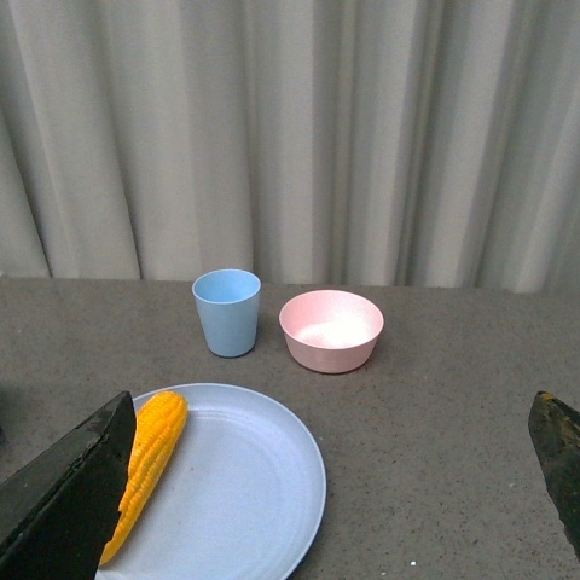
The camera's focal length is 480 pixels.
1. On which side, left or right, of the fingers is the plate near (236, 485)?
Left.
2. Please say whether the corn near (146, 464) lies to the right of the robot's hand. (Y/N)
N.
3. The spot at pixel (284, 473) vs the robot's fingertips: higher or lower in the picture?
Lower.
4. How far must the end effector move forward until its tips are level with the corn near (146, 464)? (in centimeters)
18.9 centimeters.
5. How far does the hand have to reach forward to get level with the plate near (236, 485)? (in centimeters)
19.7 centimeters.
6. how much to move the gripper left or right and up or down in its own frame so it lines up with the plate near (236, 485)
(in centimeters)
4.9 centimeters left, then 27.5 centimeters down.
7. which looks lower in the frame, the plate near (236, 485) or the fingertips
The plate near (236, 485).
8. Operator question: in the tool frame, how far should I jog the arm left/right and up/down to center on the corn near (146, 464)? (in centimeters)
11.8 centimeters left, then 24.0 centimeters down.
